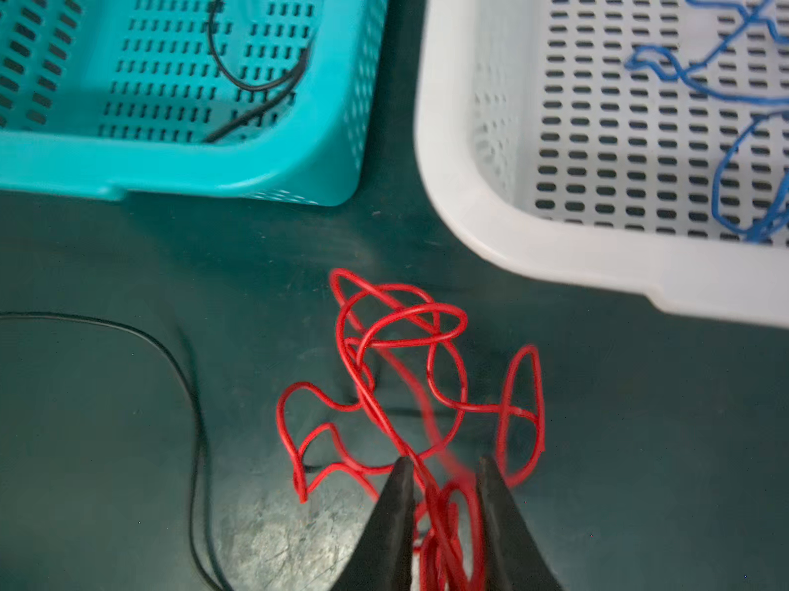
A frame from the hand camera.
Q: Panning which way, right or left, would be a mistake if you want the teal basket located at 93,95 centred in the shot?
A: right
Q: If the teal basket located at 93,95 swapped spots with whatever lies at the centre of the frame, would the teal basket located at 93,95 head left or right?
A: right
